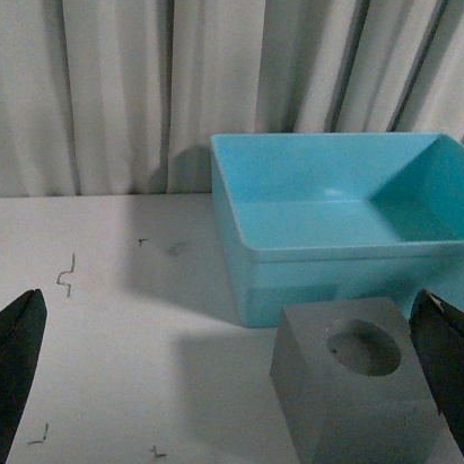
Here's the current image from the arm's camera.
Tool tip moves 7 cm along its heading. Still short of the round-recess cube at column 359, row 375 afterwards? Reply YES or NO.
YES
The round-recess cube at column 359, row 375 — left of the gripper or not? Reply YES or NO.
NO
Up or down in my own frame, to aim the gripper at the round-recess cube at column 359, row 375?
down
